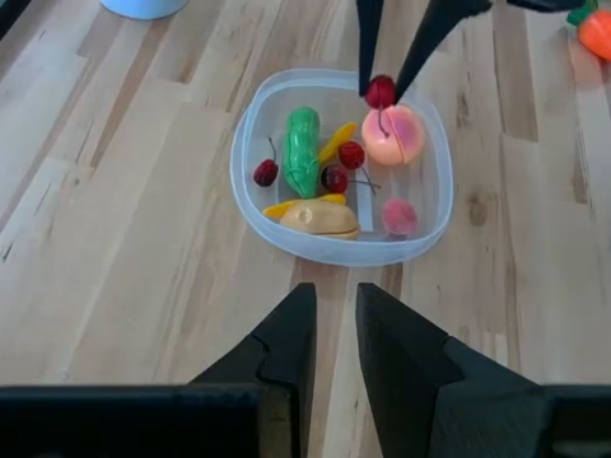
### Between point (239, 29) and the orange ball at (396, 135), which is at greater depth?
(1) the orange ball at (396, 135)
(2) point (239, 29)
2

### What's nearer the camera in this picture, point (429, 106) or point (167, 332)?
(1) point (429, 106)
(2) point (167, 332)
2

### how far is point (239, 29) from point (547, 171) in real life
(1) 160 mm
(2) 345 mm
2

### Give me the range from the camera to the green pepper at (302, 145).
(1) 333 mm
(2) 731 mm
1

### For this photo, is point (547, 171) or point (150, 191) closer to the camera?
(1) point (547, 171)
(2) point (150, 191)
2

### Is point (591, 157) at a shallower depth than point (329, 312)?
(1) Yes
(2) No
2

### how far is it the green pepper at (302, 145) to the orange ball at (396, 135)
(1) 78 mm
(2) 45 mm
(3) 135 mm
1

